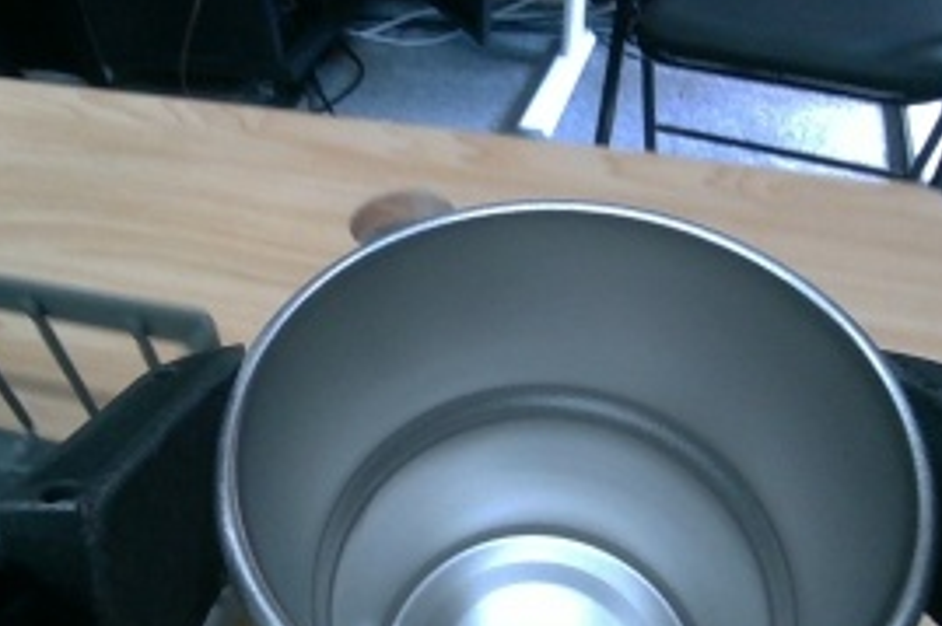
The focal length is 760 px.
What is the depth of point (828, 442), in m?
0.094
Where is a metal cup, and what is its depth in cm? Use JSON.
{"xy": [576, 480], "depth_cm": 12.7}
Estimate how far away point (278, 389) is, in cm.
9.1
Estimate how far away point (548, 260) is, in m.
0.109
